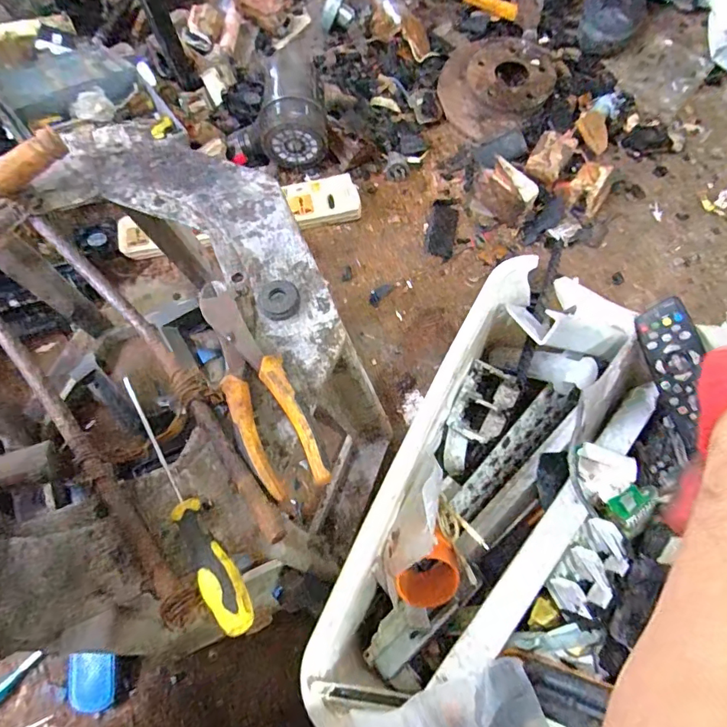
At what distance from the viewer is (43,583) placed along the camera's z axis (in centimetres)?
29.1

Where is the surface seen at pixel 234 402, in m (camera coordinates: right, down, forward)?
(-0.089, 0.027, 0.319)

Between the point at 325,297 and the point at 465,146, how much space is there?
61.3 cm

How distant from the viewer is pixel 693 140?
823 mm

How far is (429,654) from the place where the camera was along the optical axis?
431mm

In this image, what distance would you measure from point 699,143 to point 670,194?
0.121 m

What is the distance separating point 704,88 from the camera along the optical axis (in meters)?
0.848

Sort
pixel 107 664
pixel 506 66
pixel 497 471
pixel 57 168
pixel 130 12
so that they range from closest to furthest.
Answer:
pixel 57 168 → pixel 497 471 → pixel 107 664 → pixel 506 66 → pixel 130 12

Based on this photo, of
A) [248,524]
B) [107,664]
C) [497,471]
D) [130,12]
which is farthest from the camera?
[130,12]

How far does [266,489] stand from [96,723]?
0.501 metres

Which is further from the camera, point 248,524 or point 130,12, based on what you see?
point 130,12

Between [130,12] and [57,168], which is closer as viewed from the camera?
[57,168]

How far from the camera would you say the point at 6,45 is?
871 millimetres

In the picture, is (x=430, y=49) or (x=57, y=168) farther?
(x=430, y=49)

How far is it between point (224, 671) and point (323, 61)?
1019 millimetres

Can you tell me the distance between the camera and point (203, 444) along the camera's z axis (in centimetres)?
32.6

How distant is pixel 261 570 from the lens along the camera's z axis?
59.4 cm

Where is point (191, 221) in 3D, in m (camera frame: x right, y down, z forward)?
(-0.147, -0.121, 0.398)

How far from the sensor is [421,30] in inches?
34.96

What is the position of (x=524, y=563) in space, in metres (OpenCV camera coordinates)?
(0.147, 0.183, 0.425)

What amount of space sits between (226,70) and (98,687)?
0.993 metres

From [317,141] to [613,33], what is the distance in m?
0.636

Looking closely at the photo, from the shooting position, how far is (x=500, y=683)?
369 millimetres
